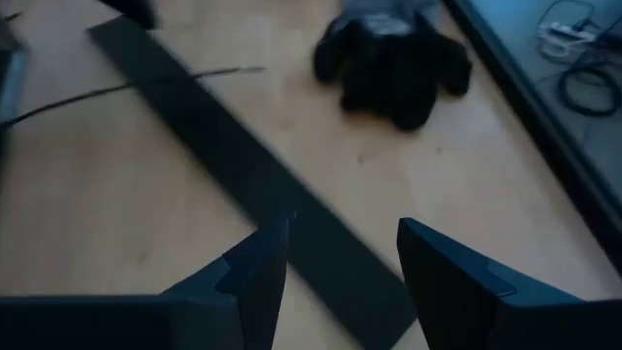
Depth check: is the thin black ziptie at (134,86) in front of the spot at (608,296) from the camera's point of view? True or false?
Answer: False
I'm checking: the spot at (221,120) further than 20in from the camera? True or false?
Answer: False
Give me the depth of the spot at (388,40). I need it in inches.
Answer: The spot at (388,40) has a depth from the camera of 11in.
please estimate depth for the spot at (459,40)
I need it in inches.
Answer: Relative to the camera, the spot at (459,40) sits at a depth of 15in.
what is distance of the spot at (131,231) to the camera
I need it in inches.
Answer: The distance between the lens and the spot at (131,231) is 9in.
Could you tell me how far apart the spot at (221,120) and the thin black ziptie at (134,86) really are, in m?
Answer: distance from the spot at (221,120) to the thin black ziptie at (134,86) is roughly 0.10m
